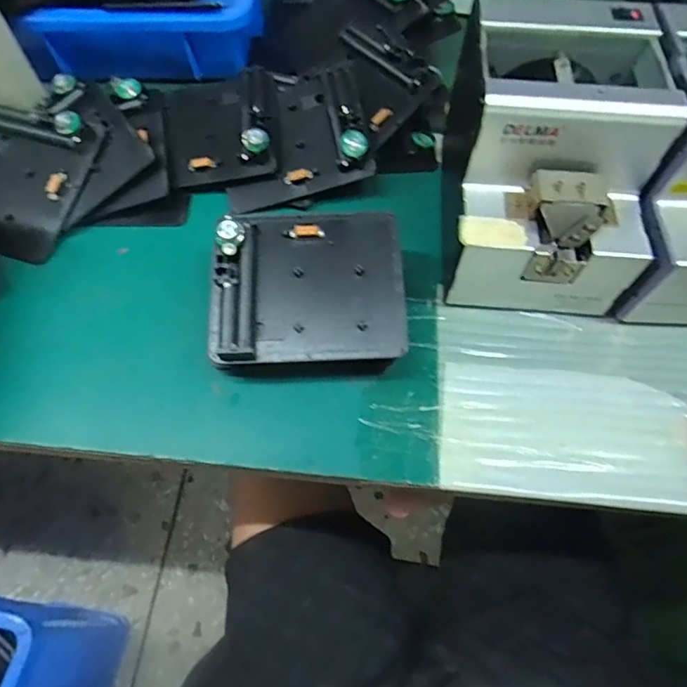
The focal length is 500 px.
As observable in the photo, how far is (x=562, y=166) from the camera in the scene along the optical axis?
326 mm

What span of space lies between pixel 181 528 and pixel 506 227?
97.3cm

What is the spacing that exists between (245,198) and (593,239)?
282mm

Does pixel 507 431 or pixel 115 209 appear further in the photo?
pixel 115 209

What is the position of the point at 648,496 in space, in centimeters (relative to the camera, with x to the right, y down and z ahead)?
(20.1, 10.1, 34.0)

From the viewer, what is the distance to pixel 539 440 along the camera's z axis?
353 mm

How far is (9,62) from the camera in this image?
43.7cm

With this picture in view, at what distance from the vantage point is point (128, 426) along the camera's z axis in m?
0.361

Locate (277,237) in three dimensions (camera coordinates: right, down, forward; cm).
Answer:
(-4.8, -7.8, 36.1)

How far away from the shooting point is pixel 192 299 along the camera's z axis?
402 millimetres

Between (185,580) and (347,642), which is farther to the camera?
(185,580)

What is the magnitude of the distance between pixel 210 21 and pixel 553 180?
14.43 inches

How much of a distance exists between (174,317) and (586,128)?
1.049 feet

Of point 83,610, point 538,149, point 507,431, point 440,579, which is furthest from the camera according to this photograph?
point 83,610

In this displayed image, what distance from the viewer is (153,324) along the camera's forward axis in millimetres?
398

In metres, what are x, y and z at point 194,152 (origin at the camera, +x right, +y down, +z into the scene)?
(-0.137, -0.177, 0.455)

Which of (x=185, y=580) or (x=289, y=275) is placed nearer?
(x=289, y=275)

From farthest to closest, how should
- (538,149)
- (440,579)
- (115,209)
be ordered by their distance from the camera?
1. (440,579)
2. (115,209)
3. (538,149)

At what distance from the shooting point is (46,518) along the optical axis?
3.433 feet

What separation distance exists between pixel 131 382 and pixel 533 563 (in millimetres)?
408

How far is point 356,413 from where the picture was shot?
0.359 meters

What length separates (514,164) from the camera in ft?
1.089

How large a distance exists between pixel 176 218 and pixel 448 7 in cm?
36.2
